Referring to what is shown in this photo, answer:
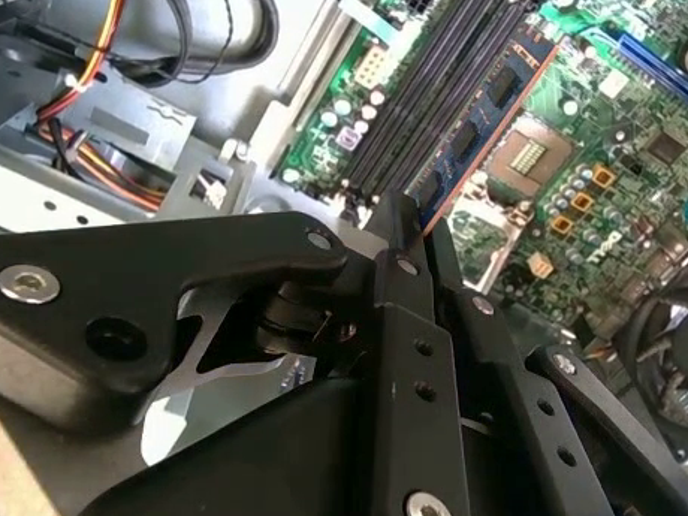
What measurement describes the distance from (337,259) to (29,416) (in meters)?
0.056

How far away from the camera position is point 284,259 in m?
0.102

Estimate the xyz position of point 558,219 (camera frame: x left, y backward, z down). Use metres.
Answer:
(-0.129, -0.347, -0.023)

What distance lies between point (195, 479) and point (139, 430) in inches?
0.57

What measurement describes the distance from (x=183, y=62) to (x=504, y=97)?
20.3cm

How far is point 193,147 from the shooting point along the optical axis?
12.81 inches

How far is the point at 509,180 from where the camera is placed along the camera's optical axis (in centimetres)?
33.9

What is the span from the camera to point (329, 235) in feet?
0.381

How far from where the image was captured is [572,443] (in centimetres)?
8.4

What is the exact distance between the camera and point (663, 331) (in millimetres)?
313

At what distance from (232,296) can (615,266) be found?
34.0cm

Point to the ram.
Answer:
(485,115)

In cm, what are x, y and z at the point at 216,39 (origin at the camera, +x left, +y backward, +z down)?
(6.7, -31.3, -11.5)

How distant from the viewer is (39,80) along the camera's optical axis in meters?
0.275

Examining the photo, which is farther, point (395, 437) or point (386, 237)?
point (386, 237)

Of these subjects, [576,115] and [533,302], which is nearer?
[576,115]

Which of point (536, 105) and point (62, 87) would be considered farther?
point (536, 105)

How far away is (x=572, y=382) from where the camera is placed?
0.106 meters
